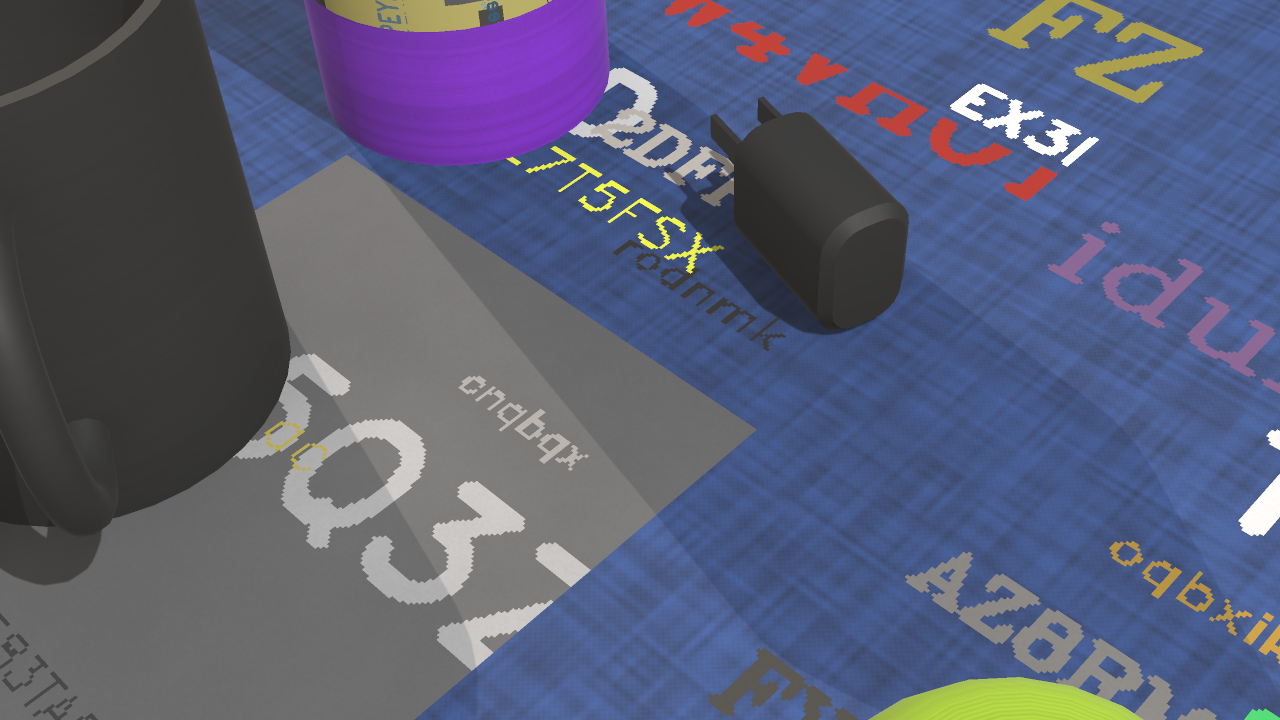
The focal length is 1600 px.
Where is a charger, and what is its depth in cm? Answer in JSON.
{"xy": [816, 216], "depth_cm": 33.5}
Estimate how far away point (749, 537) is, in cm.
31.6
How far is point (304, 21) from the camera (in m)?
0.447
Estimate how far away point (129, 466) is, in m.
0.318
